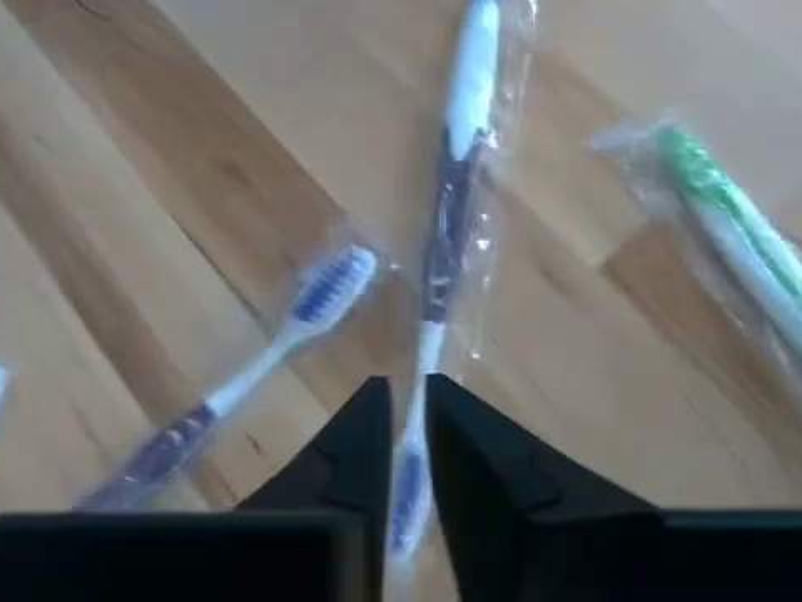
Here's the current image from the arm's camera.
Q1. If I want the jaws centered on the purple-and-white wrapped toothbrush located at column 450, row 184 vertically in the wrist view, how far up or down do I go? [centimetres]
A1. Up by 3.0 centimetres.

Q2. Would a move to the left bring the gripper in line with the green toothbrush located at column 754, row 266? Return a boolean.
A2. False

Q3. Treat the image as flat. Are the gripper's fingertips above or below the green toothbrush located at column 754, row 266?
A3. Below.

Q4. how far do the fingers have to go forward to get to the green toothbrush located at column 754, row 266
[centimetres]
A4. Roughly 4.4 centimetres.

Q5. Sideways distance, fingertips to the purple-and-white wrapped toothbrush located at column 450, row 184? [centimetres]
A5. Right by 1.6 centimetres.

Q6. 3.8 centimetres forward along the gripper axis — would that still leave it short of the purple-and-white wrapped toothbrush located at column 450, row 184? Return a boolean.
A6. True

